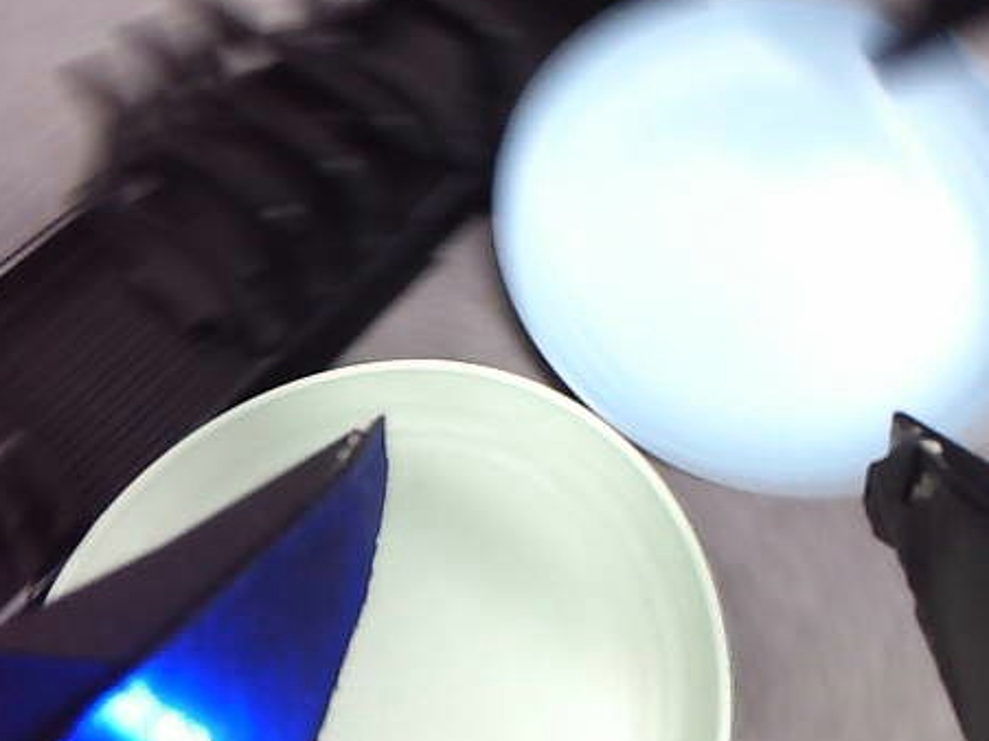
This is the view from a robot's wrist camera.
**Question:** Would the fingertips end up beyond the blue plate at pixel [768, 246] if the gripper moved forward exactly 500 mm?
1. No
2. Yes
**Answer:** 2

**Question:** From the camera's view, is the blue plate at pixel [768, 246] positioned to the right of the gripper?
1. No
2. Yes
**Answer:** 2

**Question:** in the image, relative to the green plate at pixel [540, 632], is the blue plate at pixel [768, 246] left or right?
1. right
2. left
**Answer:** 1

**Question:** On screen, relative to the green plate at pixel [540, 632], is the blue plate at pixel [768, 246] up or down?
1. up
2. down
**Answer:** 1

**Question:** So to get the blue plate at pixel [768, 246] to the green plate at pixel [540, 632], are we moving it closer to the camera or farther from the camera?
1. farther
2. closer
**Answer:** 2

